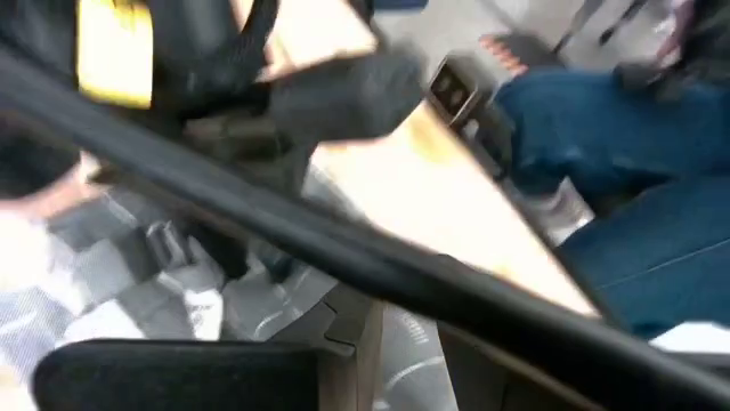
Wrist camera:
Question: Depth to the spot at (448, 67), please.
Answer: Its depth is about 0.302 m.

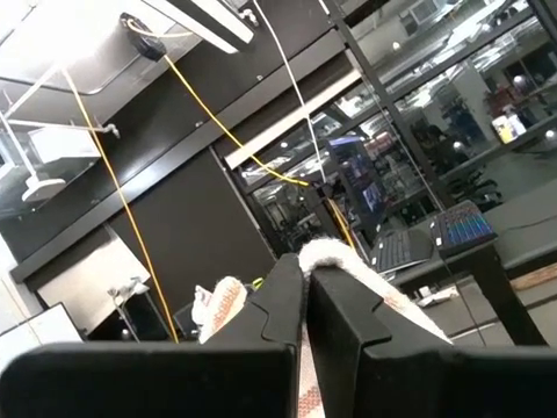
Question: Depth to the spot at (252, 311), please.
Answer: Its depth is about 0.071 m.

